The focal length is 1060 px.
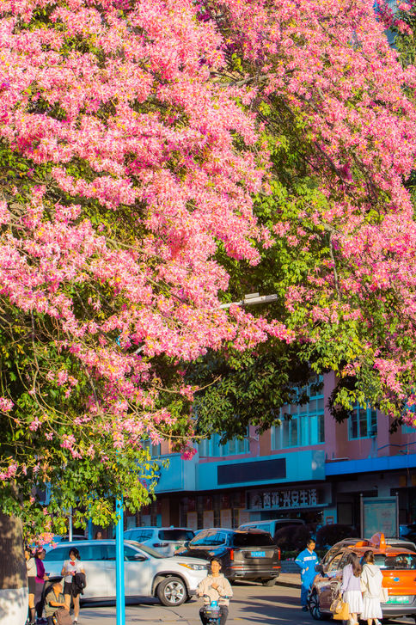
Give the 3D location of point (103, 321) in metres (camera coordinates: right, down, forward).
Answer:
(-1.11, 0.10, 11.23)

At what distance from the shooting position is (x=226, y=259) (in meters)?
17.3

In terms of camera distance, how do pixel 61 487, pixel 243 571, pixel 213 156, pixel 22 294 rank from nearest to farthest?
pixel 22 294, pixel 213 156, pixel 61 487, pixel 243 571

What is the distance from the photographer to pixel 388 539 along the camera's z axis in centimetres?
2711

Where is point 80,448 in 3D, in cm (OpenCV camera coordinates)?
(-137, 146, 1137)

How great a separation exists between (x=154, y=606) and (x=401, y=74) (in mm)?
17518

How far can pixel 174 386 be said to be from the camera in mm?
15733

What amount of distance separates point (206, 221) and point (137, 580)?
61.8 ft

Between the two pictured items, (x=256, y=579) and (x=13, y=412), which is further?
(x=256, y=579)

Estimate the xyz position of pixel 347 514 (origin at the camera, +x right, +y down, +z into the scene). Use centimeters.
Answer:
(650, 941, 4932)

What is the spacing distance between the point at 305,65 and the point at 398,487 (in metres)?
32.5

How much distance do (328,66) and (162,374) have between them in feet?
19.1

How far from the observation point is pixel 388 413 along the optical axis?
19.2m

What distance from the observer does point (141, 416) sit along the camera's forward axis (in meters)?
11.4

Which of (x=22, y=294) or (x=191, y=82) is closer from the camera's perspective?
(x=22, y=294)

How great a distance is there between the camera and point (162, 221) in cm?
1118

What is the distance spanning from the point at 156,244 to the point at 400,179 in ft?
22.1

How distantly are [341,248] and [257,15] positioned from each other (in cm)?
369

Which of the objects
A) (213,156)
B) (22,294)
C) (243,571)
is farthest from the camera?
(243,571)

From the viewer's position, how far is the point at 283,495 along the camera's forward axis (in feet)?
175

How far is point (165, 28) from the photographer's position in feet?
37.7

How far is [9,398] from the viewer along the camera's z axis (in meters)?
12.1
